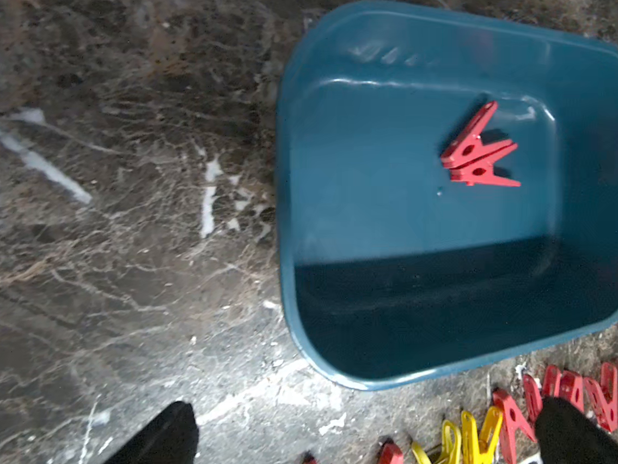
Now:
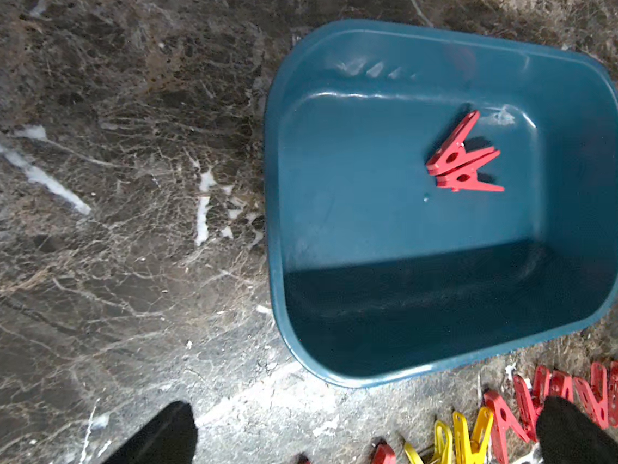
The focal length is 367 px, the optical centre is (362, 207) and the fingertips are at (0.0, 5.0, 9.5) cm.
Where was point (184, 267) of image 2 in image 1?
[188, 260]
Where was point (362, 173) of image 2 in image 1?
[374, 164]
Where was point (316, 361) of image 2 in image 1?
[324, 360]
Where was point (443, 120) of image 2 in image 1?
[459, 110]
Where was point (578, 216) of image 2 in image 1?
[595, 213]
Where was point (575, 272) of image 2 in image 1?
[591, 271]
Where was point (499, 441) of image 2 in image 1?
[507, 441]
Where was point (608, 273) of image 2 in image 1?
out of view
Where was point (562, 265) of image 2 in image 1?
[577, 263]
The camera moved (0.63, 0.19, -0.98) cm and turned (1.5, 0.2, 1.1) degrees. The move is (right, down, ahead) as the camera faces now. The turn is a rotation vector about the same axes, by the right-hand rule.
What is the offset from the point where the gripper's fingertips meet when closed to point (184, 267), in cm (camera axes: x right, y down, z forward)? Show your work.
In image 1: (188, 260)
Lens distortion: small
With the camera's turn undone = (188, 260) rotated by (-1.5, -0.2, -1.1) degrees = (187, 273)
Disparity in y = 273 − 267 = 6 px, too small to triangulate
Estimated depth ≈ 20.4 cm
Right of the camera = (x − centre x) × depth ÷ focal length = (184 − 362) × 20.4 ÷ 367 = -9.9 cm
Down from the camera = (y − centre y) × depth ÷ focal length = (267 − 207) × 20.4 ÷ 367 = 3.3 cm
From the fingertips = (right, down, depth) − fingertips = (-9.9, 3.3, 20.4) − (0.0, 5.0, 9.5) = (-9.9, -1.7, 10.9) cm
Between the fingers? no
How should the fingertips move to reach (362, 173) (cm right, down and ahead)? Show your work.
In image 1: (374, 164)
Lens distortion: small
With the camera's turn undone = (374, 164) rotated by (-1.5, -0.2, -1.1) degrees = (372, 174)
Disparity in x = 372 − 362 = 10 px
Pixels from centre = 372 − 362 = 10 px
Depth = (focal length × move right − pixels from centre × move ahead) ÷ disparity = (367 × 0.63 − 10 × (-0.98)) ÷ 10 = (231.21 − (-9.8)) ÷ 10 = 241.01 ÷ 10 = 24.1 cm
Right of the camera = (x − centre x) × depth ÷ focal length = (362 − 362) × 24.1 ÷ 367 = 0.0 cm
Down from the camera = (y − centre y) × depth ÷ focal length = (173 − 207) × 24.1 ÷ 367 = -2.2 cm
From the fingertips = (right, down, depth) − fingertips = (0.0, -2.2, 24.1) − (0.0, 5.0, 9.5) = (0.0, -7.2, 14.6) cm
Between the fingers? no
